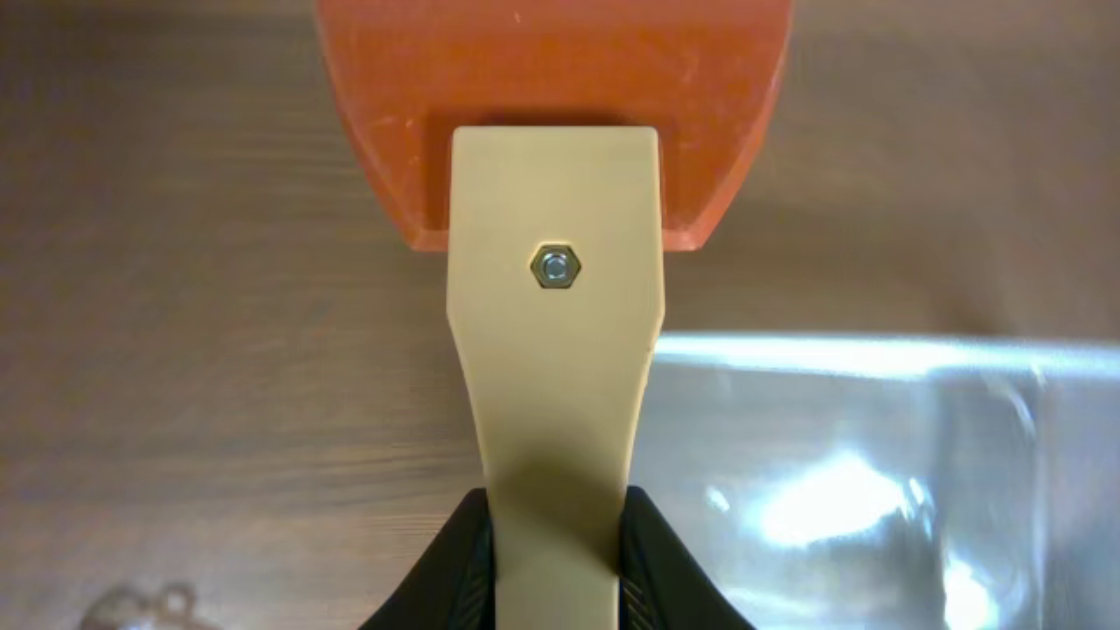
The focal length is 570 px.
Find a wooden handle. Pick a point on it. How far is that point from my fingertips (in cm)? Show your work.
Where the fingertips would meet: at (556, 517), depth ≈ 9.5 cm
Wooden handle: at (553, 184), depth ≈ 7.8 cm
Ahead = object depth - fingertip depth = 7.8 - 9.5 = -1.7 cm
Right of the fingertips ≈ 0.0 cm
Down from the fingertips ≈ -5.2 cm
Distance = sqrt(ahead^2 + right^2 + down^2) = sqrt((-1.7)^2 + 0.0^2 + (-5.2)^2) = 5.5 cm
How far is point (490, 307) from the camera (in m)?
0.078
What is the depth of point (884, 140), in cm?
34.6
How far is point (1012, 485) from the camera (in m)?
0.347
